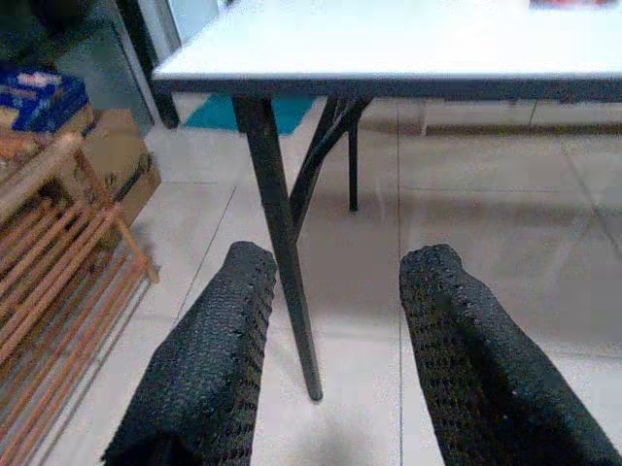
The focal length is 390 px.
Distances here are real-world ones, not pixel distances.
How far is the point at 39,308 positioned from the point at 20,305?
0.252 feet

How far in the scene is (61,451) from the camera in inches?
31.20

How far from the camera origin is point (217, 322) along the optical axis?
0.066 m

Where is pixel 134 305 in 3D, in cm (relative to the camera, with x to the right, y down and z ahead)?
(-46.9, 20.3, 104.2)

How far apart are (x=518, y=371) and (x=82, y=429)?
997 millimetres

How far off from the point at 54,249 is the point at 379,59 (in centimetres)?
79.5

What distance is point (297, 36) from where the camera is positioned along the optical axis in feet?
1.212

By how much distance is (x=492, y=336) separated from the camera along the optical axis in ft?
0.213

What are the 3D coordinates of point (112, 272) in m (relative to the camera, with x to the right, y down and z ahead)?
(-0.550, 0.120, 1.084)

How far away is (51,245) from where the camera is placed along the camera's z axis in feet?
3.077

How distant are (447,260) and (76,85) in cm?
127.1

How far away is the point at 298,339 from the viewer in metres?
0.657

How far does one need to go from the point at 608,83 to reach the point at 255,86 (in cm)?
25.4

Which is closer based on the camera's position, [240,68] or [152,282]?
[240,68]

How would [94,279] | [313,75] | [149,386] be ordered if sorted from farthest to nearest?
[94,279], [313,75], [149,386]

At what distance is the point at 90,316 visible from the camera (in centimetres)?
100.1

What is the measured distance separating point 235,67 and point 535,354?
12.65 inches

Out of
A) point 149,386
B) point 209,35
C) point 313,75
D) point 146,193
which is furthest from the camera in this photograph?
point 146,193

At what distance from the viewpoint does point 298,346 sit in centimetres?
66.9

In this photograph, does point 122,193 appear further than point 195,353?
Yes

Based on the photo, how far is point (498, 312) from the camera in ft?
0.233

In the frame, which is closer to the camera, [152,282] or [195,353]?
[195,353]

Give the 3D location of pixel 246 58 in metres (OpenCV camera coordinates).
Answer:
(-0.056, -0.148, 0.339)
